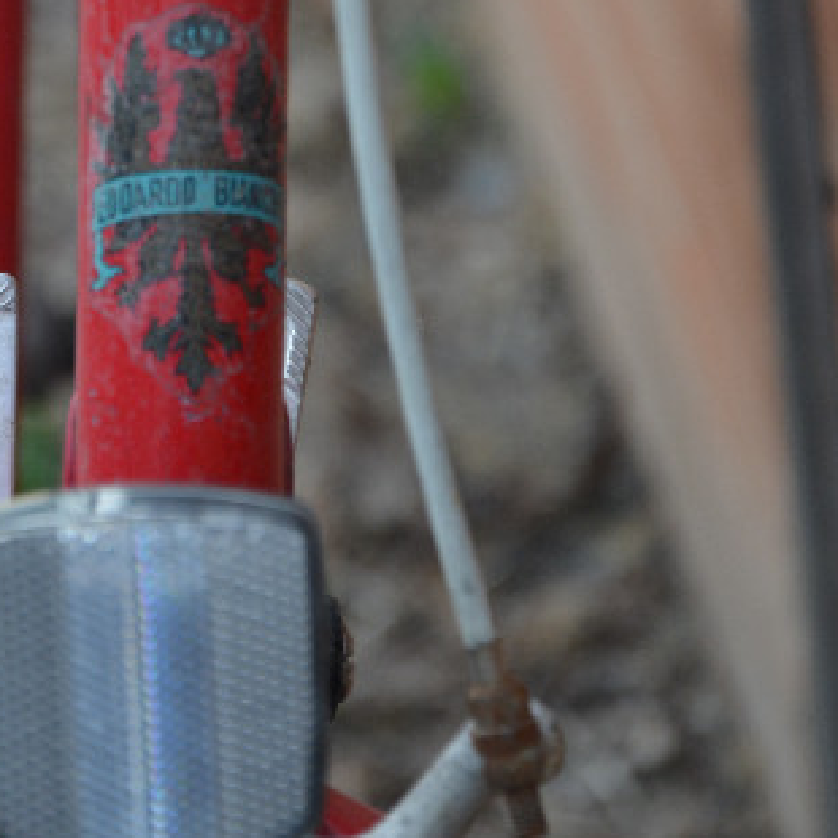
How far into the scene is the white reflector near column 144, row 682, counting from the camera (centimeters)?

About 51.5 centimeters

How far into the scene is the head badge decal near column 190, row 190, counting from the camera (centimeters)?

About 56.8 centimeters

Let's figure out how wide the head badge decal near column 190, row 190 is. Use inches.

About 1.1 inches

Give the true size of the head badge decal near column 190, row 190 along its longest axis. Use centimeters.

About 5.8 centimeters

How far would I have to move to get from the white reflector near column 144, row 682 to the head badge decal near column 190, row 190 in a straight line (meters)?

About 0.085 meters

